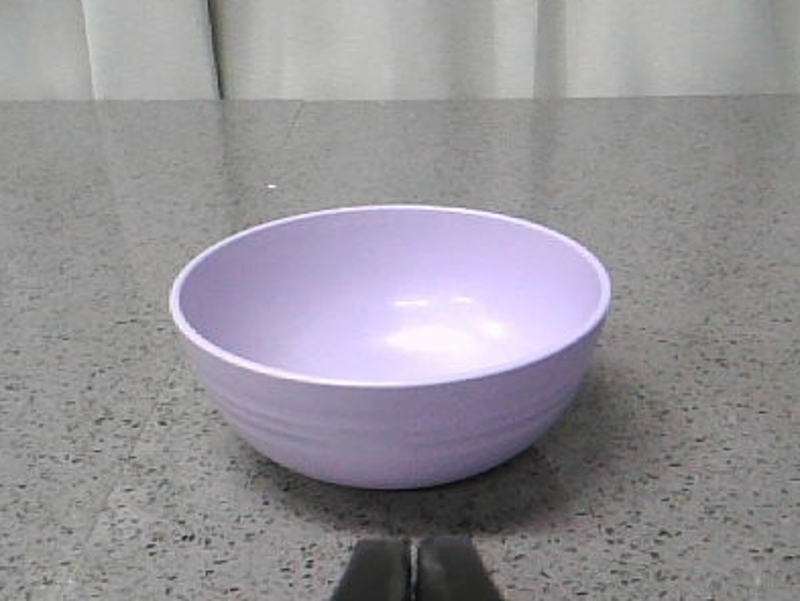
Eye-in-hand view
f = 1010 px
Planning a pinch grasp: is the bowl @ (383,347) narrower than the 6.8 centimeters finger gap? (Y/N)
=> N
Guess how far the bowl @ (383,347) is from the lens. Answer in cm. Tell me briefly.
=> It's 36.5 centimeters away.
